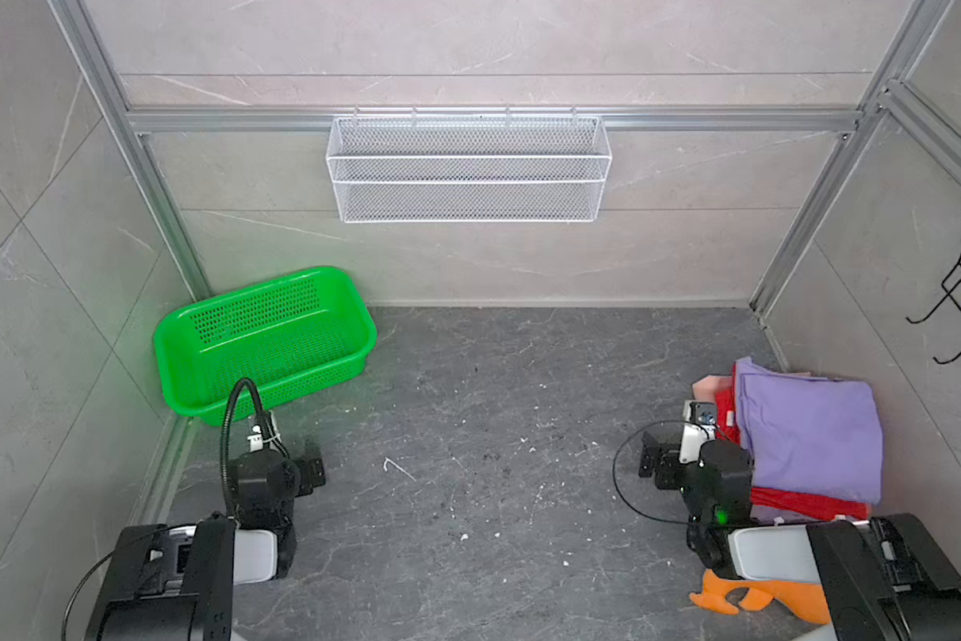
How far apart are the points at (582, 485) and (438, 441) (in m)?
0.258
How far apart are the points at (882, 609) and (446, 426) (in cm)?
68.9
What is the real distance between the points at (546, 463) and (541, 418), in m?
0.092
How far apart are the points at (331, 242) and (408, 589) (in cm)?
66.0
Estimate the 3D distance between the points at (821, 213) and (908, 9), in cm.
32.8
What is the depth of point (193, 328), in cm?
111.5
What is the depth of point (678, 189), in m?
1.052
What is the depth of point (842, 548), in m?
0.489
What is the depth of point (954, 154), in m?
0.763
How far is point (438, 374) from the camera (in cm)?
111.0
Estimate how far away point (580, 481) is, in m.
0.975
